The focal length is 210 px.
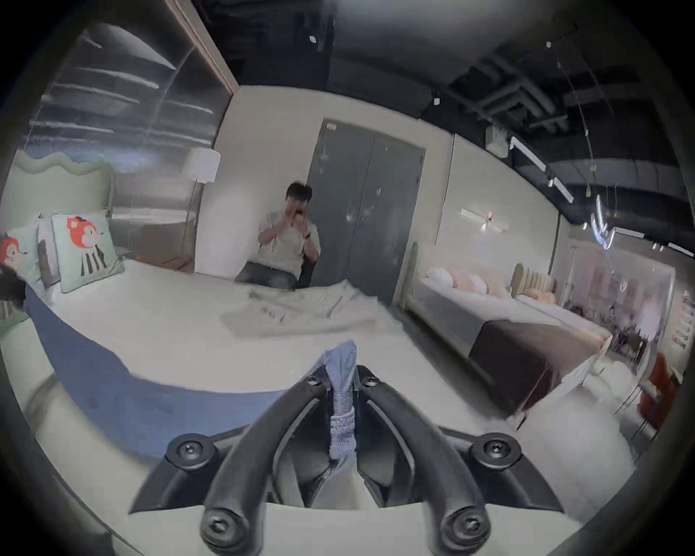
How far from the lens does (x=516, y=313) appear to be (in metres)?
1.624

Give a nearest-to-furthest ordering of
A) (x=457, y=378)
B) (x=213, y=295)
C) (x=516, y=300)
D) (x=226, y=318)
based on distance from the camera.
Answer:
(x=226, y=318) < (x=213, y=295) < (x=457, y=378) < (x=516, y=300)

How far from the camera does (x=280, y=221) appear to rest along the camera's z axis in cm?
144.5

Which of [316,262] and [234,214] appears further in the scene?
[234,214]

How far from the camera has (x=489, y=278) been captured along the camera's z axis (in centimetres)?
258.1

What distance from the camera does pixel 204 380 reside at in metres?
0.330

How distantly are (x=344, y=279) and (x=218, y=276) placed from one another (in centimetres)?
164.6

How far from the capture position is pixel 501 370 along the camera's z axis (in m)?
1.002

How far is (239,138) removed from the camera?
1970 mm

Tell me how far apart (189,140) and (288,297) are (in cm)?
225.5

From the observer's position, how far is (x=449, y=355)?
63.83 inches

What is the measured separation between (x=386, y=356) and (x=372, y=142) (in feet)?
8.544

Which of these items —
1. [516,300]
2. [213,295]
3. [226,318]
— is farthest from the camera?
[516,300]

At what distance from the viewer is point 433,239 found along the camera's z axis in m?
2.705

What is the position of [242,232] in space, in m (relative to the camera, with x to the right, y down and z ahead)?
(-1.268, -0.558, 2.245)

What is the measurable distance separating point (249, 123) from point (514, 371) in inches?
140.84

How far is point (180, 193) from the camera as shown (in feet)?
5.302

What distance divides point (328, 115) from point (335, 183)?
3.140 feet

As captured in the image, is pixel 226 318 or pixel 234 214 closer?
pixel 226 318

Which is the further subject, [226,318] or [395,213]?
[395,213]

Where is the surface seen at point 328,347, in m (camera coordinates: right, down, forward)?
(-0.058, 0.204, 0.590)

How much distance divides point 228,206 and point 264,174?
1.895 ft

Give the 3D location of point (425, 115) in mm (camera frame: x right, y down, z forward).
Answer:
(1137, -2391, 2240)
